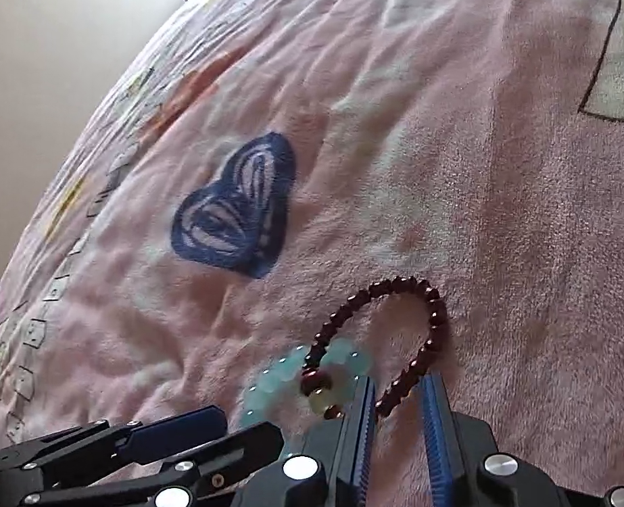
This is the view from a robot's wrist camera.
Tell me the distance from the viewpoint to point column 99, row 60.
[A] 867 mm
[B] 1594 mm
Answer: [B] 1594 mm
What's the camera's distance to point column 139, row 162?
[A] 457 mm
[B] 290 mm
[C] 184 mm
[D] 721 mm
Answer: [A] 457 mm
How far from the camera would you say point column 585, row 133 is?
[A] 308 mm
[B] 148 mm
[C] 637 mm
Answer: [B] 148 mm
